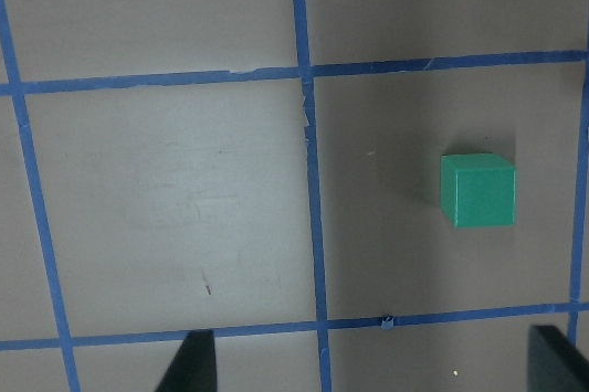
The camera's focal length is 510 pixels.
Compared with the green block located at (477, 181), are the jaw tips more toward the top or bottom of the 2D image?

The jaw tips are closer to the bottom edge than the green block located at (477, 181).

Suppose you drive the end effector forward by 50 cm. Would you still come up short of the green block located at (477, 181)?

No.

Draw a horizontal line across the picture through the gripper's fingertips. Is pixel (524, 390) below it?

Yes.

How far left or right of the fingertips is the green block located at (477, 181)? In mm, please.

105 mm to the right, roughly.

